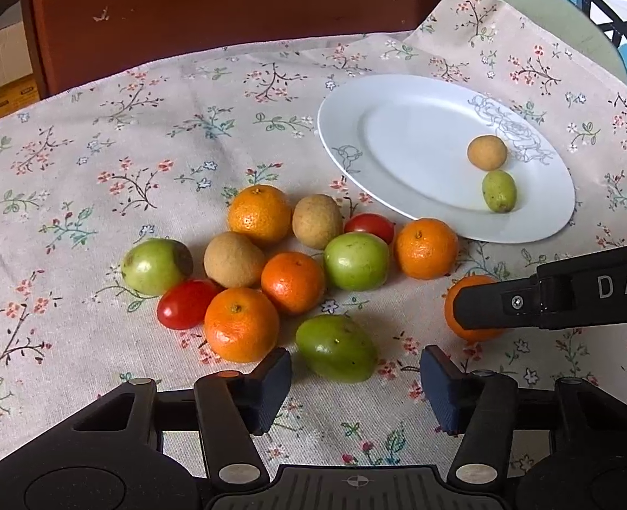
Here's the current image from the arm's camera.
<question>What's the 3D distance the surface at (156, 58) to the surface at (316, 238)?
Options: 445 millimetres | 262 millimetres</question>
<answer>262 millimetres</answer>
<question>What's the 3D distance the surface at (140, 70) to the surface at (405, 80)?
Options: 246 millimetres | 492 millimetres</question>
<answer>246 millimetres</answer>
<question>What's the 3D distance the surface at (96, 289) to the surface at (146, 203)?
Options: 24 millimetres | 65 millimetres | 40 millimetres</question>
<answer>65 millimetres</answer>
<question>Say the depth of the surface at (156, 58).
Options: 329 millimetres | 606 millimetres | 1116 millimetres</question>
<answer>329 millimetres</answer>
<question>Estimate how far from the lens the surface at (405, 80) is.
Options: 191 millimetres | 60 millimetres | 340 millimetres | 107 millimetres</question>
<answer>340 millimetres</answer>
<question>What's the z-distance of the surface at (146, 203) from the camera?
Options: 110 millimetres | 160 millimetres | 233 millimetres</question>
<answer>233 millimetres</answer>
